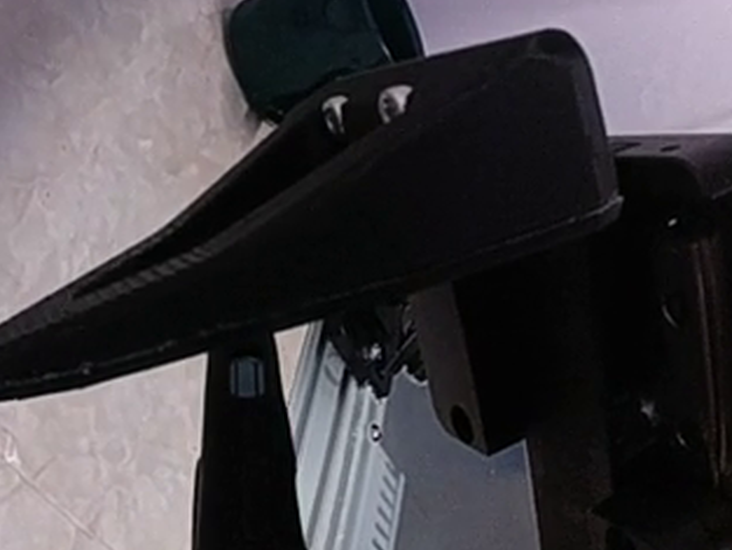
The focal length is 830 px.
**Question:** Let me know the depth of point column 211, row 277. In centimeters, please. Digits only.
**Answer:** 9.0

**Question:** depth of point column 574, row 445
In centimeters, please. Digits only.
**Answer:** 13.4

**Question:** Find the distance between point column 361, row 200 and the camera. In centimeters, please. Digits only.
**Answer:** 9.1

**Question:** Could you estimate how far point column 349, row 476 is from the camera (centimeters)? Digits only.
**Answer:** 44.4

